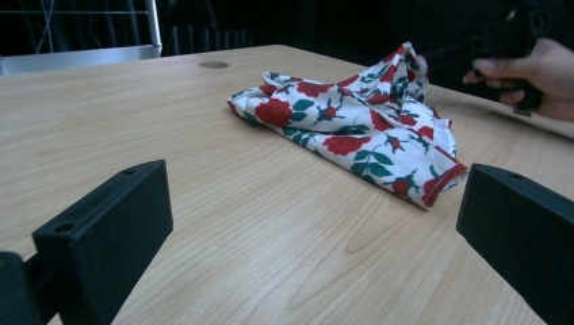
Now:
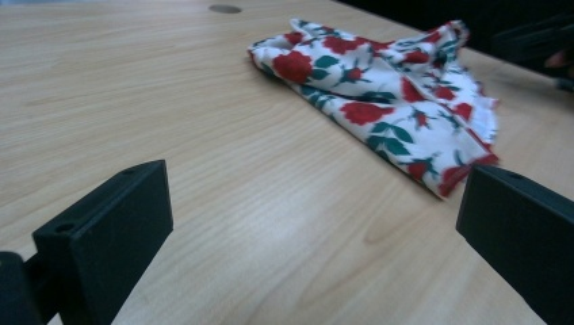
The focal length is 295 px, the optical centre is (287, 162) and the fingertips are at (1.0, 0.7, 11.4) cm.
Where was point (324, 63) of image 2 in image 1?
[301, 106]
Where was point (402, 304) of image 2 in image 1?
[382, 301]
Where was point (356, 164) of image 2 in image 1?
[337, 187]
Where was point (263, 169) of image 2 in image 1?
[252, 197]
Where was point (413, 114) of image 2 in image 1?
[387, 140]
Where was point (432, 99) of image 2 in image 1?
[400, 125]
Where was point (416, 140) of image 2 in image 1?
[395, 161]
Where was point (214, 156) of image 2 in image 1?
[208, 188]
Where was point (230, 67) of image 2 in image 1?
[219, 113]
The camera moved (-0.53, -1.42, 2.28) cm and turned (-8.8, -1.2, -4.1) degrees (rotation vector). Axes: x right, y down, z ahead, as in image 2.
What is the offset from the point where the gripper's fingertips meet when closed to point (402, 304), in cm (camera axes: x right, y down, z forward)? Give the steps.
Match in image 1: (382, 301)
Lens distortion: small
Corrected for the turn = (382, 301) rotated by (8.8, 1.2, 4.1) degrees = (375, 256)
Disparity in y = 256 - 304 = -48 px
Pixels from centre = 256 - 162 = 94 px
Depth = (focal length × move down - pixels from centre × move ahead) / disparity = (295 × (-1.42) - 94 × 2.28) / (-48) = (-418.9 - 214.32) / (-48) = -633.22 / (-48) = 13.2 cm
Right of the camera = (x - centre x) × depth / focal length = (402 - 287) × 13.2 / 295 = 5.1 cm
Down from the camera = (y - centre y) × depth / focal length = (304 - 162) × 13.2 / 295 = 6.4 cm
From the fingertips = (right, down, depth) - fingertips = (5.1, 6.4, 13.2) - (1.0, 0.7, 11.4) = (4.1, 5.7, 1.8) cm
If I closed now, would that point be between the fingertips? no
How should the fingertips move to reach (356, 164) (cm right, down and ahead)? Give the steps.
Match in image 1: (337, 187)
Lens distortion: small
Corrected for the turn = (337, 187) rotated by (8.8, 1.2, 4.1) degrees = (343, 145)
Disparity in y = 145 - 164 = -19 px
Pixels from centre = 145 - 162 = -17 px
Depth = (focal length × move down - pixels from centre × move ahead) / disparity = (295 × (-1.42) - (-17) × 2.28) / (-19) = (-418.9 - (-38.76)) / (-19) = -380.14 / (-19) = 20.0 cm
Right of the camera = (x - centre x) × depth / focal length = (356 - 287) × 20.0 / 295 = 4.7 cm
Down from the camera = (y - centre y) × depth / focal length = (164 - 162) × 20.0 / 295 = 0.1 cm
From the fingertips = (right, down, depth) - fingertips = (4.7, 0.1, 20.0) - (1.0, 0.7, 11.4) = (3.7, -0.6, 8.6) cm
If I closed now, would that point be between the fingertips? no
